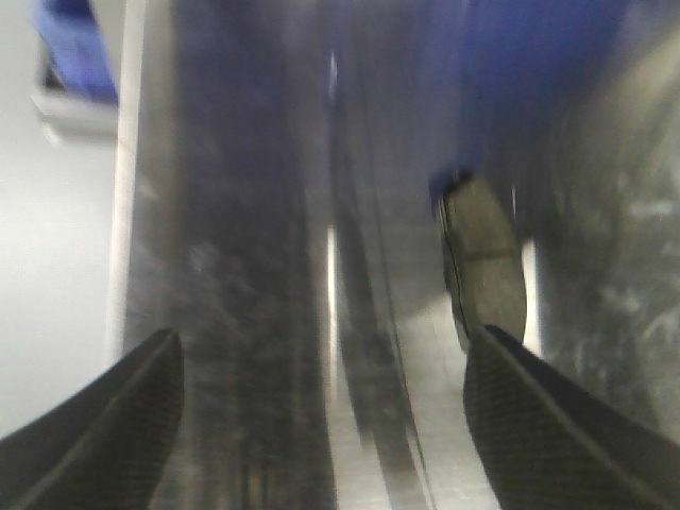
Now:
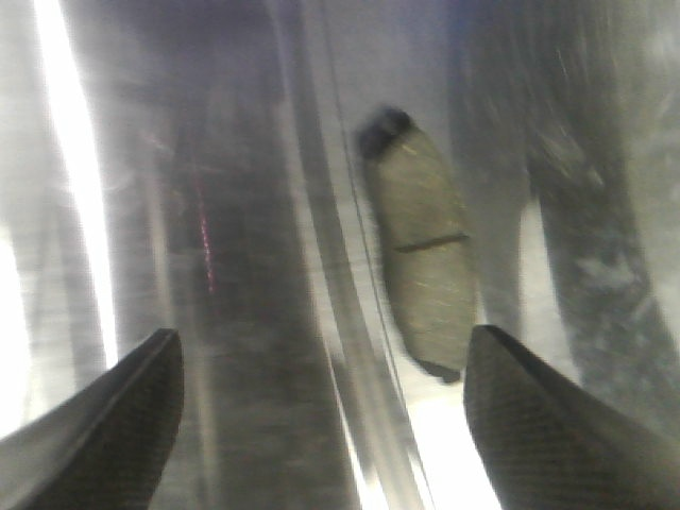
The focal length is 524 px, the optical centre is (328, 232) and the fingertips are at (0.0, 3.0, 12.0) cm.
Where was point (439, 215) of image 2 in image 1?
[496, 236]
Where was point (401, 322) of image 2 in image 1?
[468, 308]
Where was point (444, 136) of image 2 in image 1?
[496, 187]
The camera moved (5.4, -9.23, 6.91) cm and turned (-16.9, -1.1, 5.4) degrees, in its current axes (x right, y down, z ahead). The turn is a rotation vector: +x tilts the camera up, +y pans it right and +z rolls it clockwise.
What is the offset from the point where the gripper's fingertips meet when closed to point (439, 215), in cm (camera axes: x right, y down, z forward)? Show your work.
Same point in image 1: (496, 236)
Lens distortion: small
With the camera's turn undone = (496, 236) rotated by (16.9, 1.1, -5.4) degrees = (508, 59)
Parallax in y = 59 − 215 = -156 px
Pixels from centre = 59 − 232 = -173 px
Depth = (focal length × move down − pixels from centre × move ahead) / parallax = (524 × (-9.23) − (-173) × 6.91) / (-156) = (-4836.52 − (-1195.43)) / (-156) = -3641.09 / (-156) = 23.3 cm
Right of the camera = (x − centre x) × depth / focal length = (439 − 328) × 23.3 / 524 = 4.9 cm
Down from the camera = (y − centre y) × depth / focal length = (215 − 232) × 23.3 / 524 = -0.8 cm
From the fingertips = (right, down, depth) − fingertips = (4.9, -0.8, 23.3) − (0.0, 3.0, 12.0) = (4.9, -3.8, 11.3) cm
Is that point where the fingertips would close? no
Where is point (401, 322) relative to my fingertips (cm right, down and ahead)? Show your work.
Same point in image 1: (468, 308)
Lens distortion: small
With the camera's turn undone = (468, 308) rotated by (16.9, 1.1, -5.4) degrees = (479, 138)
Parallax in y = 138 − 322 = -184 px
Pixels from centre = 138 − 232 = -94 px
Depth = (focal length × move down − pixels from centre × move ahead) / parallax = (524 × (-9.23) − (-94) × 6.91) / (-184) = (-4836.52 − (-649.54)) / (-184) = -4186.98 / (-184) = 22.8 cm
Right of the camera = (x − centre x) × depth / focal length = (401 − 328) × 22.8 / 524 = 3.2 cm
Down from the camera = (y − centre y) × depth / focal length = (322 − 232) × 22.8 / 524 = 3.9 cm
From the fingertips = (right, down, depth) − fingertips = (3.2, 3.9, 22.8) − (0.0, 3.0, 12.0) = (3.2, 0.9, 10.8) cm
Is that point where the fingertips would close? no
